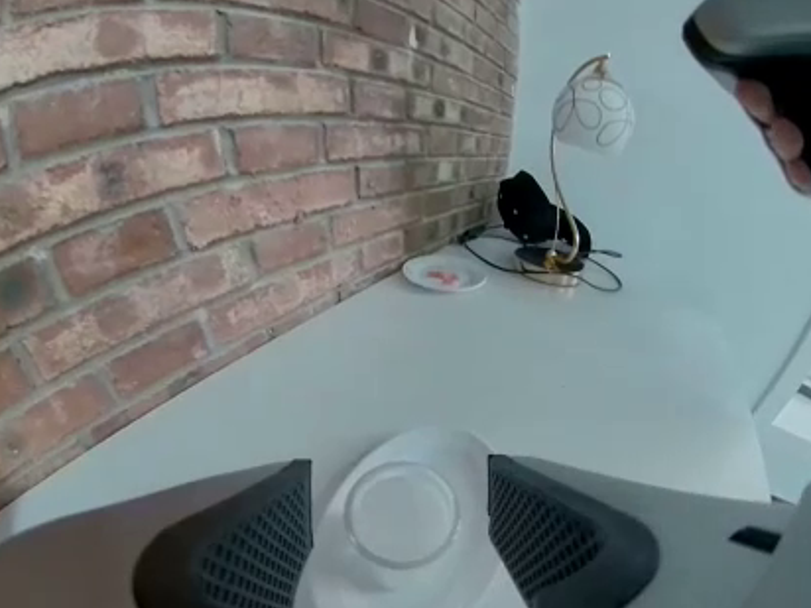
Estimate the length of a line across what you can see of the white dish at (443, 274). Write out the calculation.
Actual size ≈ 15.3 cm
Edges: (404, 273), (485, 273)
Size in pixels = 485 - 404 = 81 px
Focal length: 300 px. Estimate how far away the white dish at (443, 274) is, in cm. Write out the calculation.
Distance = focal length * actual size / size in pixels = 300 * 15.3 / 81 = 56.7 cm
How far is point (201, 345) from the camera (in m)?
0.290
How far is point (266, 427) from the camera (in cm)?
26.0
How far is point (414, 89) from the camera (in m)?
0.413
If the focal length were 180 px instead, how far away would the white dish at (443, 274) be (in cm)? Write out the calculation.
Distance = focal length * actual size / size in pixels = 180 * 15.3 / 81 = 34.0 cm
